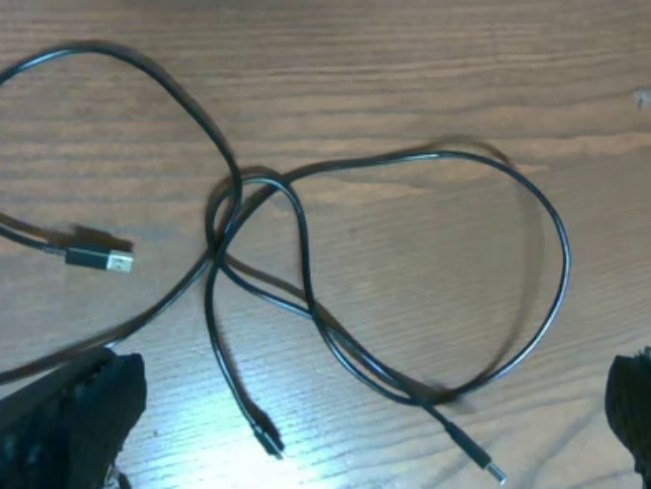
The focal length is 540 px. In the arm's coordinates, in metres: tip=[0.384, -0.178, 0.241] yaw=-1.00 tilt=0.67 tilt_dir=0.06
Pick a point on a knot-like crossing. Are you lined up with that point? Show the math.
Knot-like crossing: at (231, 207)
Where the gripper would land if it went straight down: (228, 290)
Offset right in the picture ≈ 0.000 m
Offset up in the picture ≈ 0.050 m
Picture right, in the arm's axes = (cos(yaw), sin(yaw)) = (cos(-1.00), sin(-1.00)) = (0.540, -0.841)
Picture up, in the arm's axes = (-sin(yaw), cos(yaw)) = (0.841, 0.540)
Move = offset right · picture right + offset up · picture up = 0.000 · (0.540, -0.841) + 0.050 · (0.841, 0.540) = (0.042, 0.027) m
Target = tip + move = (0.384, -0.178) + (0.042, 0.027) = (0.426, -0.151) m
Length of the move = √(0.042² + 0.027²) = 0.050 m
Lined up (within 0.02 m)? 0.050 ≥ 0.02, so no
